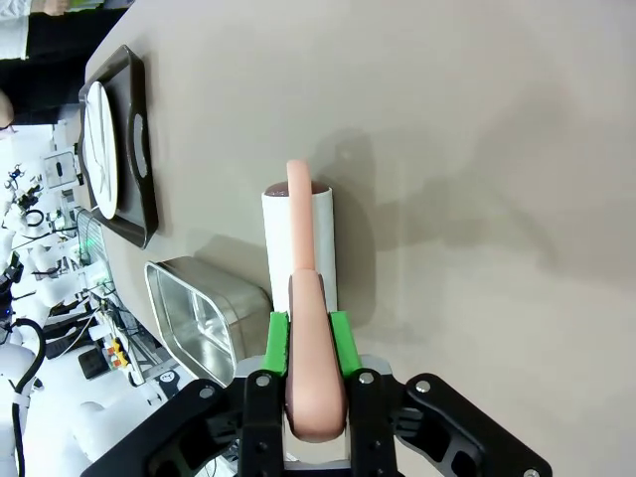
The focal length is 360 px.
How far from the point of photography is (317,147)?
9.15 inches

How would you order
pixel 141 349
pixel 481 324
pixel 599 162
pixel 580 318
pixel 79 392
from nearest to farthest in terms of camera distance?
pixel 599 162 < pixel 580 318 < pixel 481 324 < pixel 141 349 < pixel 79 392

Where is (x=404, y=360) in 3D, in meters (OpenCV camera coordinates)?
(0.057, 0.078, 0.229)

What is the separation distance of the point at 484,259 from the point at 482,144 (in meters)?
0.06

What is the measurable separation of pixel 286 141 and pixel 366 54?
3.52 inches

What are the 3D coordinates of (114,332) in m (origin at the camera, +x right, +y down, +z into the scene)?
(-1.189, 0.507, 1.814)

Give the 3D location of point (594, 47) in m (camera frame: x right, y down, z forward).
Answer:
(0.119, -0.086, 0.105)

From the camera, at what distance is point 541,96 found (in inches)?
5.17

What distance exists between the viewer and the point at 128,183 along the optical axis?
1.702ft

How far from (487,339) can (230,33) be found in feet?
0.98

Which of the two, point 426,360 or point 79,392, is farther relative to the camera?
point 79,392

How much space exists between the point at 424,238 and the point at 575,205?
0.09m

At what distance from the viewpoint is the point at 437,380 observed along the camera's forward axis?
102mm

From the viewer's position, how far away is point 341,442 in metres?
0.31

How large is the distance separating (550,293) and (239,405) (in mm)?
150

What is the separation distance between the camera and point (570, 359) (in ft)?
0.49

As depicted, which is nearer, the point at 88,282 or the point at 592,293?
the point at 592,293

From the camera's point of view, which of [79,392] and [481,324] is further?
[79,392]

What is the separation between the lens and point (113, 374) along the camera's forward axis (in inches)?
137.63

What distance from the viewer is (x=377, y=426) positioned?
8.3cm

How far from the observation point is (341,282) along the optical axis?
0.822 feet

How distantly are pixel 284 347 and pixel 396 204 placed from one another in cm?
11.2

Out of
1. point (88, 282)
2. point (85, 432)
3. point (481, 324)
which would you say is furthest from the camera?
point (88, 282)
